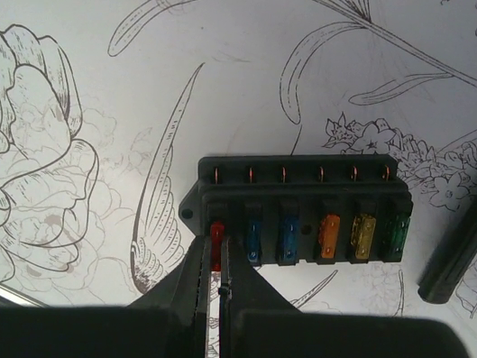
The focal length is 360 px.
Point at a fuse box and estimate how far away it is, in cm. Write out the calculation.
Position in the image: (298, 209)
Edge pixels: (178, 212), (412, 209)
Span in pixels = sqrt((412 - 178)**2 + (212 - 209)**2) = 234 px
Actual span ~ 10.3 cm
Depth = focal length * actual span / span in pixels = 360 * 10.3 / 234 = 15.8 cm
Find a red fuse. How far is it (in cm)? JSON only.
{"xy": [216, 236], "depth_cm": 14.1}
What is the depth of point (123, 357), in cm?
3.2
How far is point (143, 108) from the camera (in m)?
0.160
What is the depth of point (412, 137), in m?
0.169
